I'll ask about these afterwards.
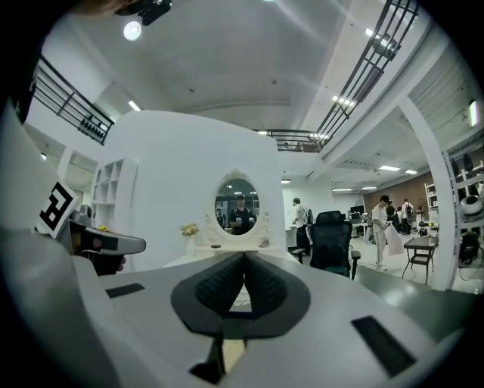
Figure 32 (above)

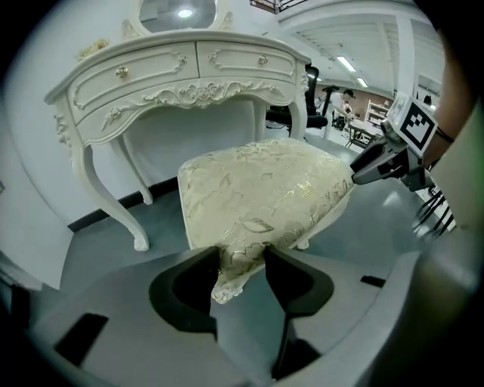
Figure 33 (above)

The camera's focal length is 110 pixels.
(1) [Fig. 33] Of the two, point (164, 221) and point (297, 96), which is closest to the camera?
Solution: point (297, 96)
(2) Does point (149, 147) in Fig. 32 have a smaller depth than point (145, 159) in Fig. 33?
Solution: no
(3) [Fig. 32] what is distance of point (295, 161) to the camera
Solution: 306 centimeters
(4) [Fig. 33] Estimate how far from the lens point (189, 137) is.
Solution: 67 centimeters
